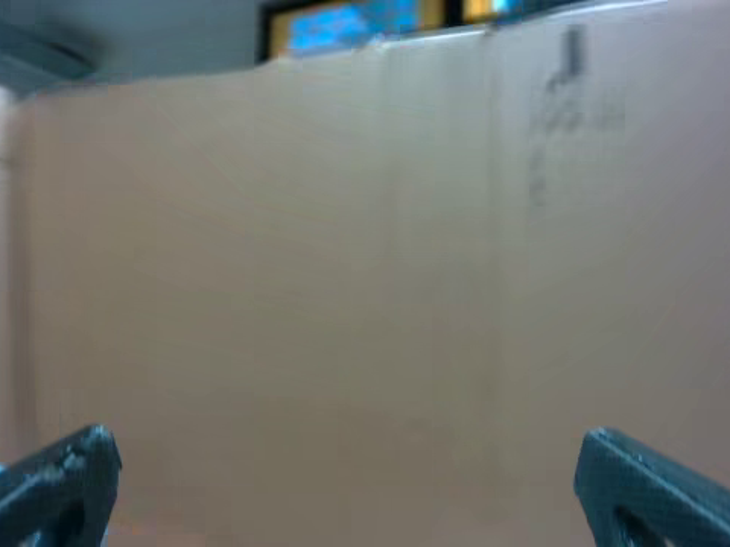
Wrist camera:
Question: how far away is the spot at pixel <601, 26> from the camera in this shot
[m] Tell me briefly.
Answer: Roughly 0.561 metres from the viewpoint.

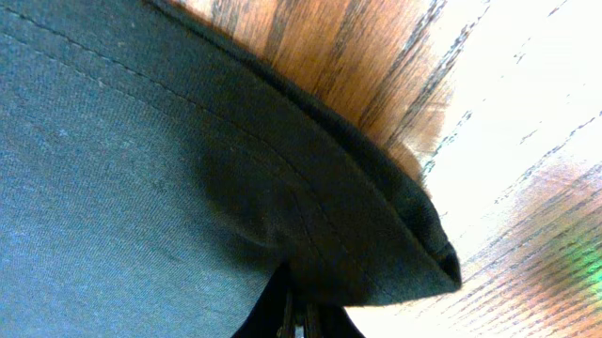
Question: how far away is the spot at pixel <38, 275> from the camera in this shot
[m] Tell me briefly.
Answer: Roughly 0.118 metres from the viewpoint.

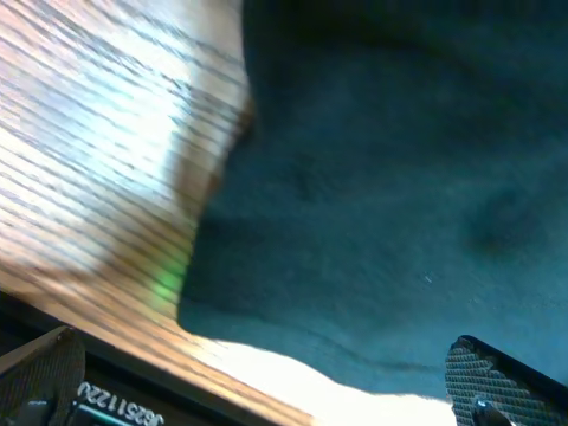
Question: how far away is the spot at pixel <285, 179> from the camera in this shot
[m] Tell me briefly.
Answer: Roughly 0.105 metres from the viewpoint.

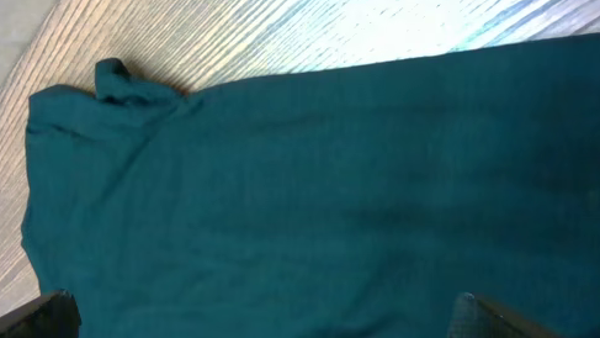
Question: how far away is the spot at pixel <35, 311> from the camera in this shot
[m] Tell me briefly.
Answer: Roughly 0.074 metres from the viewpoint.

